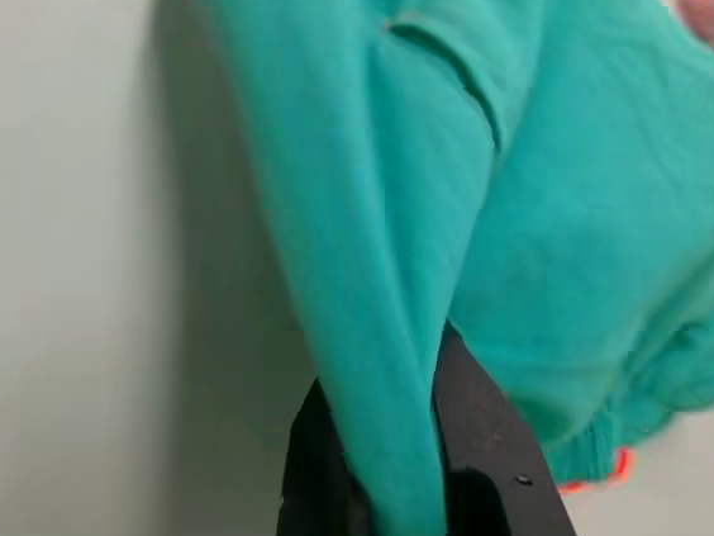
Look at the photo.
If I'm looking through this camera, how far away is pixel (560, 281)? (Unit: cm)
10.9
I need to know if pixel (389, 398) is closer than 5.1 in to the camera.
Yes
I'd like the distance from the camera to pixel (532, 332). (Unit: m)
0.108
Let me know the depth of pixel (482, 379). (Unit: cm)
6.9
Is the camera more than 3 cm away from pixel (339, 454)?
Yes
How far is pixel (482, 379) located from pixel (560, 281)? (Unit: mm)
49
